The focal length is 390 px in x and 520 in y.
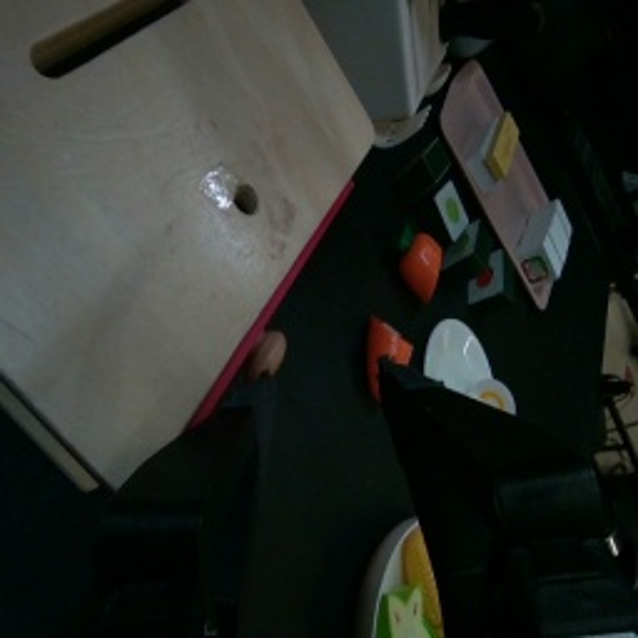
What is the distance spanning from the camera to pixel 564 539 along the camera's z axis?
72 mm

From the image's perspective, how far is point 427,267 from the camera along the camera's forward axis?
329 millimetres

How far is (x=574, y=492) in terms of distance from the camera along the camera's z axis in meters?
0.072

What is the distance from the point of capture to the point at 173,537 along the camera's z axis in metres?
0.069

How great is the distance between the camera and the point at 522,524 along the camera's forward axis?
0.071 metres

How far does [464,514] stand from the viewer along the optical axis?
0.109m

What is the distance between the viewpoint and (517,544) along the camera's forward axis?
71 mm
